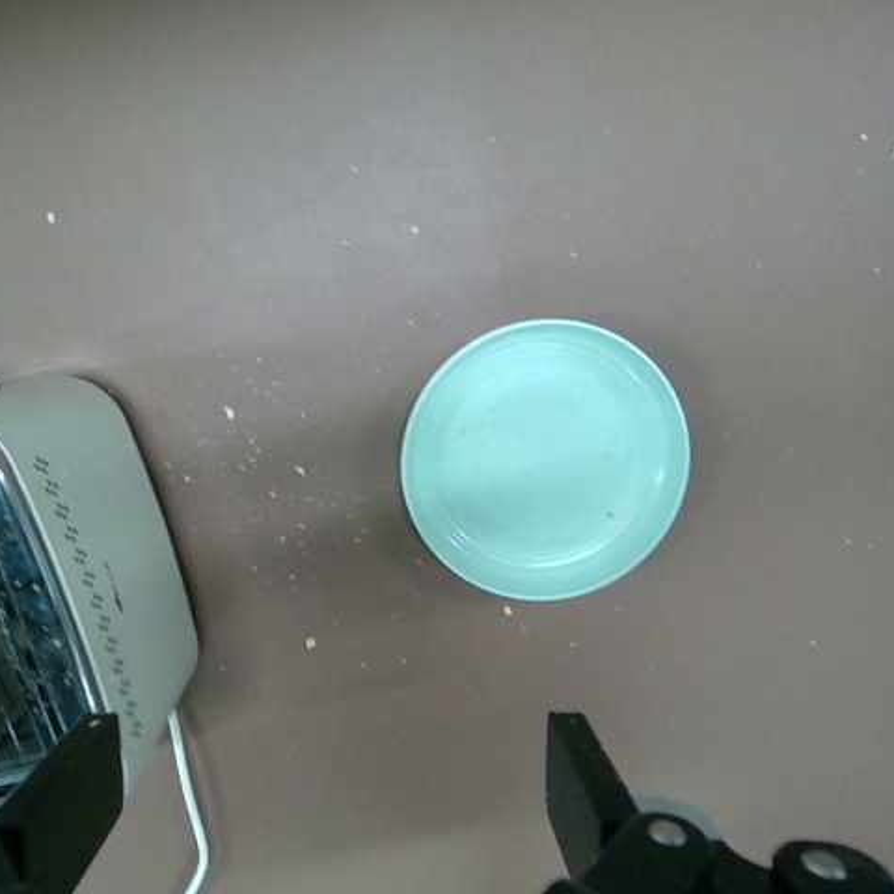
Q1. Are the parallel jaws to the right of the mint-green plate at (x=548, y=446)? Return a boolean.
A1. false

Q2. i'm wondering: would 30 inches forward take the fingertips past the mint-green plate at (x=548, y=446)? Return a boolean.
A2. true

